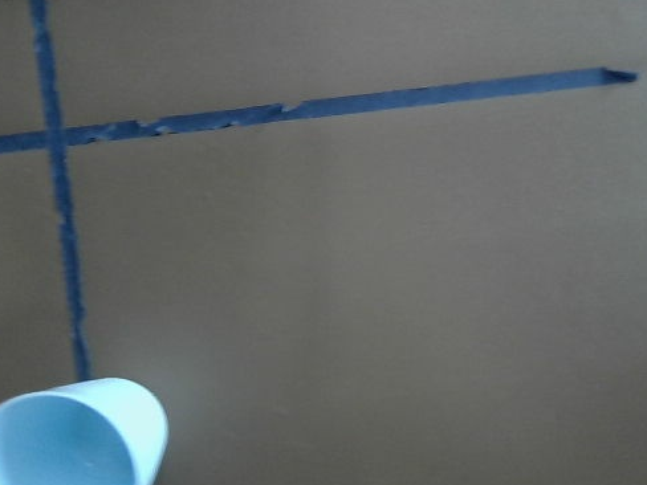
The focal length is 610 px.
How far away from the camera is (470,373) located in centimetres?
33.4

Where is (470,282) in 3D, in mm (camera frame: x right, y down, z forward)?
(80, 22, 335)

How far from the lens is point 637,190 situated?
0.33 meters

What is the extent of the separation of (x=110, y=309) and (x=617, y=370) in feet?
0.92

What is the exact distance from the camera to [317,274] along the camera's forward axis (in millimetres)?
336

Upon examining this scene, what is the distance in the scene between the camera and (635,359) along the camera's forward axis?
1.091 ft

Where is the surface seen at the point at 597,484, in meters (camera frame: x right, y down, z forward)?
(0.150, 0.132, 0.331)

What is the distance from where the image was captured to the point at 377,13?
338 millimetres

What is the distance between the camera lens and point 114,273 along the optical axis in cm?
33.7

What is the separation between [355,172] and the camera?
0.34 metres

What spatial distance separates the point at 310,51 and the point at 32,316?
0.694 feet

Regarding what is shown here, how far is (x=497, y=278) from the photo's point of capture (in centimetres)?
33.5

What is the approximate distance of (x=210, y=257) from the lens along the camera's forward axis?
33.7 cm

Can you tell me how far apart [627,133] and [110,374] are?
12.29 inches

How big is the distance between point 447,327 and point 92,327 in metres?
0.20

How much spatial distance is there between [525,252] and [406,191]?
7.3 centimetres

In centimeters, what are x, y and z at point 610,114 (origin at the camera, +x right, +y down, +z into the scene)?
(15.6, -7.0, 33.5)

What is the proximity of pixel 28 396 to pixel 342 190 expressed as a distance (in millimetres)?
183
